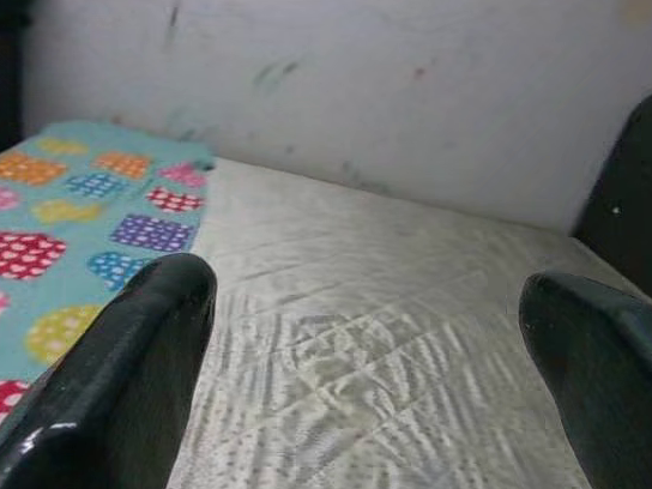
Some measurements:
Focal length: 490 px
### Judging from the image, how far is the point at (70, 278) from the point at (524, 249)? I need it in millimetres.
1160

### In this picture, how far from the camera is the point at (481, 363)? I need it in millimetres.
804

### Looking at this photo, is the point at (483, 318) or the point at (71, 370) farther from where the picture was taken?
point at (483, 318)

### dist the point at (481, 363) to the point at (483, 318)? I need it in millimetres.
169

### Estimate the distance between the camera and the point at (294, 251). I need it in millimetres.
1026

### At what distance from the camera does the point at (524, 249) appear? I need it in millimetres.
1390

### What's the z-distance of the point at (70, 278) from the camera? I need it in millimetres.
747

